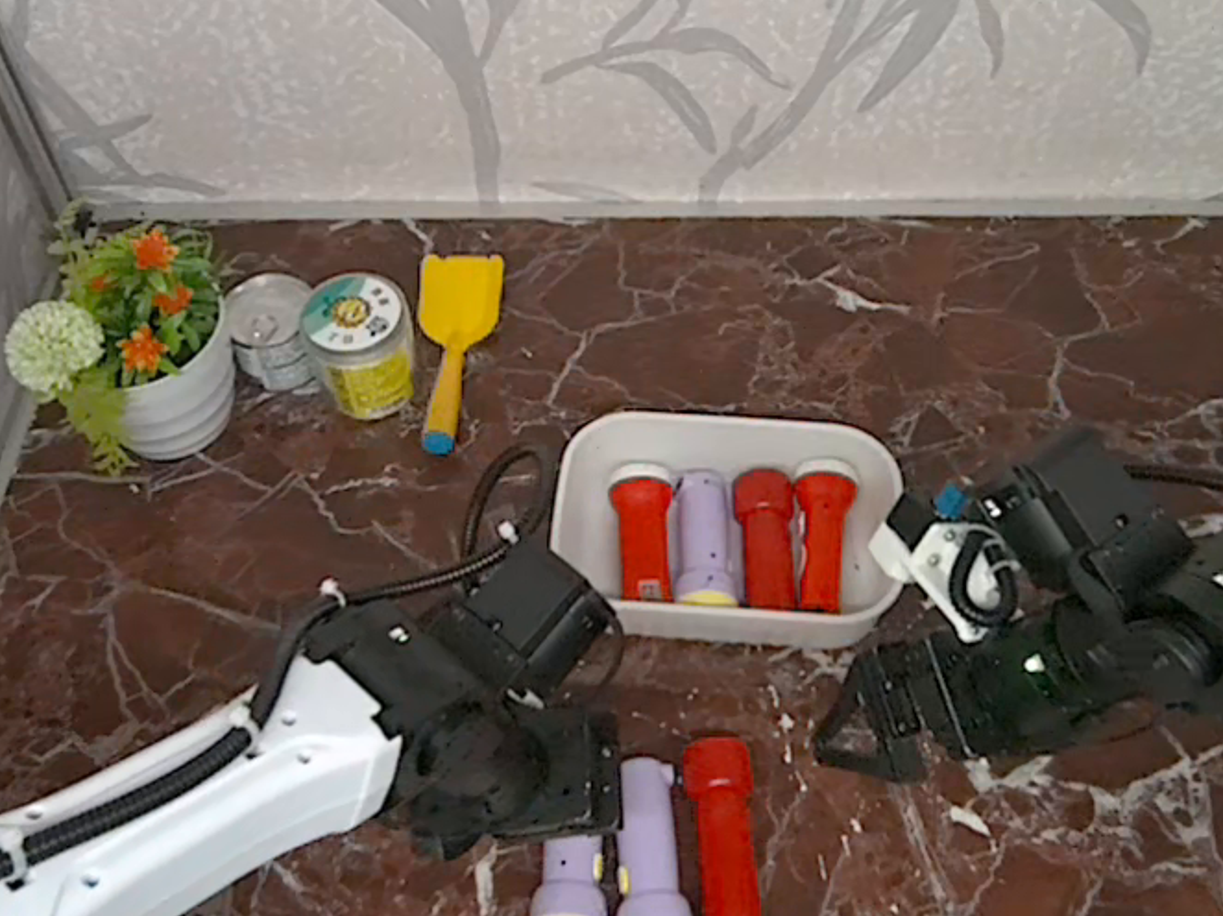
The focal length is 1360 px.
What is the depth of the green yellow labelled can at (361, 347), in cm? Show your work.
Physical size ≈ 11.5 cm
Edge pixels: (361, 274), (361, 420)
Apparent size = 420 − 274 = 146 px
Depth = focal length × physical size ÷ apparent size = 1360 × 11.5 ÷ 146 = 107.1 cm
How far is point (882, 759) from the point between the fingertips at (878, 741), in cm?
8.9
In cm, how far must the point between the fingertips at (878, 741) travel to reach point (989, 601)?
11.8
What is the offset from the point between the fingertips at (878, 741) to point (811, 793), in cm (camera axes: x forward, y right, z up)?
13.0, -2.3, -7.3
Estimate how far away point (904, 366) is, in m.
1.13
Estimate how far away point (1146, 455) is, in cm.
107.3
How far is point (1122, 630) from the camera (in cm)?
59.0
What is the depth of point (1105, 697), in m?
0.65
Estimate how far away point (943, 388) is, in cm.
111.9
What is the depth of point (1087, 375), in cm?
112.2
